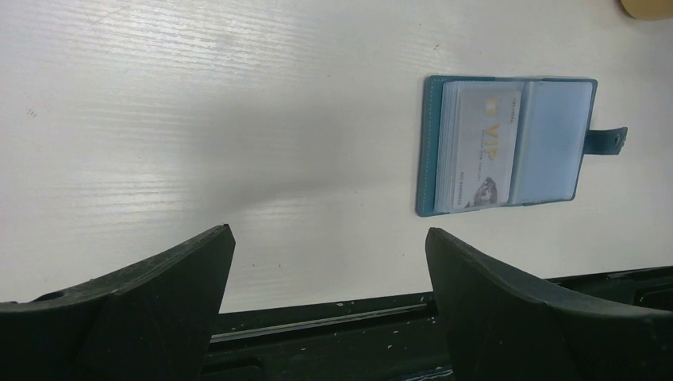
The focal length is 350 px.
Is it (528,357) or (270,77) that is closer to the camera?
(528,357)

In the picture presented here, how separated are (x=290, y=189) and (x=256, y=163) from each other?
0.03m

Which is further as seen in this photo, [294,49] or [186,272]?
[294,49]

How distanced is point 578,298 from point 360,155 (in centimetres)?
17.9

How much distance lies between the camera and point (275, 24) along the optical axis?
0.20m

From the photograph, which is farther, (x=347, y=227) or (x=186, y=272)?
(x=347, y=227)

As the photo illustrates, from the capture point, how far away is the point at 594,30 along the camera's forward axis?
271 millimetres

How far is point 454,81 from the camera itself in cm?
23.7

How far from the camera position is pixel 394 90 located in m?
0.24

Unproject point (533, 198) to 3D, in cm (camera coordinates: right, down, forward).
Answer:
(16.1, 0.3, 28.5)

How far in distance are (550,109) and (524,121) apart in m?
0.03

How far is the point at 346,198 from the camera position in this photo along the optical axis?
0.813 feet

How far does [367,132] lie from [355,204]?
2.06 inches

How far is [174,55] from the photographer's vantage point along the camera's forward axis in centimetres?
19.2

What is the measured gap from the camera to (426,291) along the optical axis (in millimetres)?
296

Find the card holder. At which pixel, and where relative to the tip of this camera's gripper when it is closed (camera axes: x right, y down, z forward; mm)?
[508,143], offset (132, -56, 111)

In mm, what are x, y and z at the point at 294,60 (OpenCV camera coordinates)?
(-29, -83, 212)

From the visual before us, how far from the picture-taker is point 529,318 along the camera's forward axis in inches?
2.62
